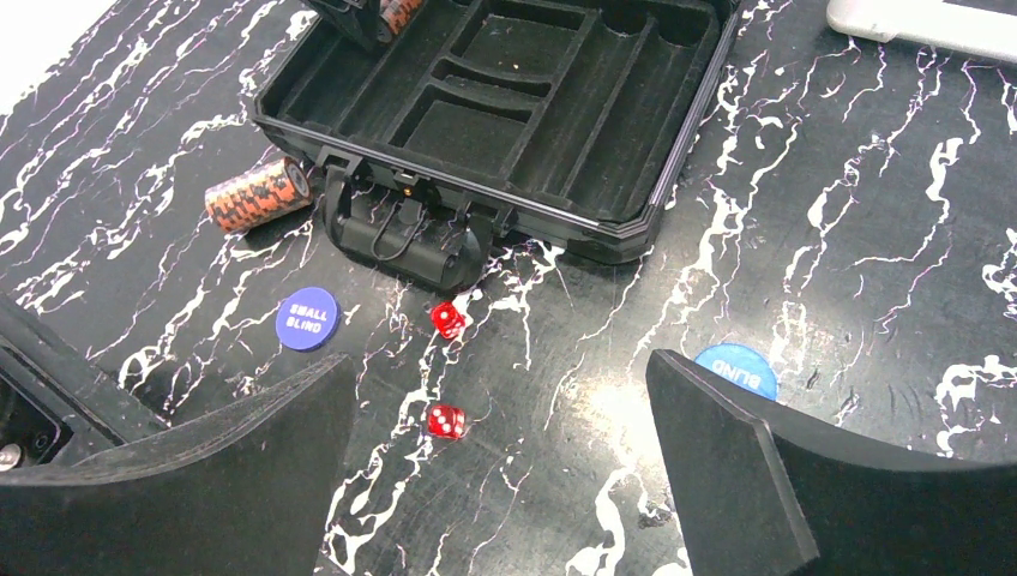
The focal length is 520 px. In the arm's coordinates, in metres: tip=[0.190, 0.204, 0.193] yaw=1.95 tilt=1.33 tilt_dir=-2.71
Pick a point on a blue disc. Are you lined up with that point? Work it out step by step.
Blue disc: at (308, 312)
Spot straight below the gripper: (554, 451)
Offset right in the image ~ -0.172 m
Offset up in the image ~ 0.103 m
Image right, in the arm's axes = (cos(yaw), sin(yaw)) = (cos(1.95), sin(1.95)) = (-0.370, 0.929)
Image up, in the arm's axes = (-sin(yaw), cos(yaw)) = (-0.929, -0.370)
Move = offset right * image right + offset up * image up = -0.172 * (-0.370, 0.929) + 0.103 * (-0.929, -0.370) = (-0.032, -0.198) m
New position = tip + move = (0.190, 0.204) + (-0.032, -0.198) = (0.158, 0.006) m
Distance to move = sqrt((-0.032)**2 + (-0.198)**2) = 0.201 m
Lined up (within 0.02 m)? 0.201 >= 0.02, so no
